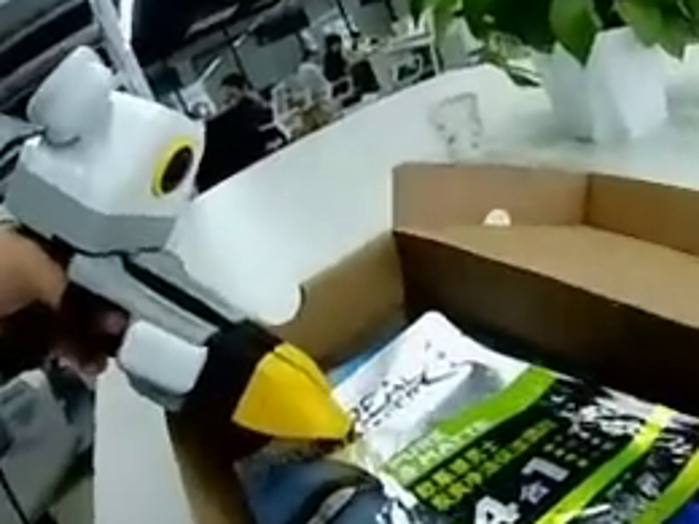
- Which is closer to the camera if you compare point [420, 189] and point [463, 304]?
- Point [463, 304]
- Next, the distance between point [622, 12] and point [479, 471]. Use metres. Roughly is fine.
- 0.47 metres
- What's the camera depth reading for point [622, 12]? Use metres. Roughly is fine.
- 0.45 metres
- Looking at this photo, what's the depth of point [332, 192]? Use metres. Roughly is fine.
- 0.87 metres
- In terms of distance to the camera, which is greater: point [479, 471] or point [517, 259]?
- Point [517, 259]
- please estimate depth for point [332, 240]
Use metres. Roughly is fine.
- 0.66 metres
